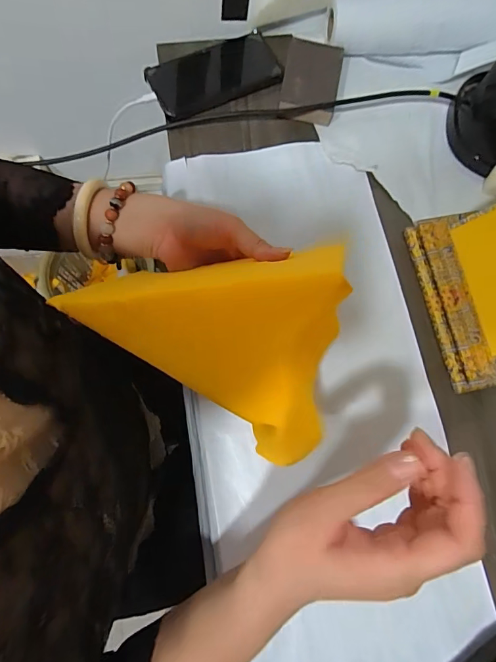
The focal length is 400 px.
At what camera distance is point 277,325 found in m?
0.240

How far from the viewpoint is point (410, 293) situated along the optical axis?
490mm

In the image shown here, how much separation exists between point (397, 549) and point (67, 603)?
0.200m

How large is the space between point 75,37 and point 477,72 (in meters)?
0.526

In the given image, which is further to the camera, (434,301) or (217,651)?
(434,301)

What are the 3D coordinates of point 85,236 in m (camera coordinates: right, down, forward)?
(-0.162, -0.093, 0.393)

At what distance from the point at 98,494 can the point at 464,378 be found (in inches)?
15.25

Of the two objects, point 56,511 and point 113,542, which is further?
point 113,542

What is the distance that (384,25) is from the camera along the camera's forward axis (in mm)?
534

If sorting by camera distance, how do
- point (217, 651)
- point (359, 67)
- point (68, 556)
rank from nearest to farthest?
point (68, 556) → point (217, 651) → point (359, 67)

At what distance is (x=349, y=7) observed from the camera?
51.5cm

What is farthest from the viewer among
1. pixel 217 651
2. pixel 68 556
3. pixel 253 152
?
pixel 253 152

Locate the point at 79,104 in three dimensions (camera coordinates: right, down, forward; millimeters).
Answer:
(-263, -350, 621)

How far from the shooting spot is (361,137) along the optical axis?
53.6cm

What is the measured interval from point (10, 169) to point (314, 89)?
368mm

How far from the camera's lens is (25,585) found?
0.216m

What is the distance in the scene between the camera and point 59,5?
49.6 cm

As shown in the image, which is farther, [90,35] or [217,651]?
[90,35]

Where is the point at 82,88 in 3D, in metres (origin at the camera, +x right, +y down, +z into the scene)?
(-0.248, -0.359, 0.597)

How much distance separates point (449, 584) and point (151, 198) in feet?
1.607

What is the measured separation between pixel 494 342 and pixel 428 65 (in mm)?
399

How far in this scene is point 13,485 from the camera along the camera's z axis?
8.99 inches

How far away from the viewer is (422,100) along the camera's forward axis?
0.528 m
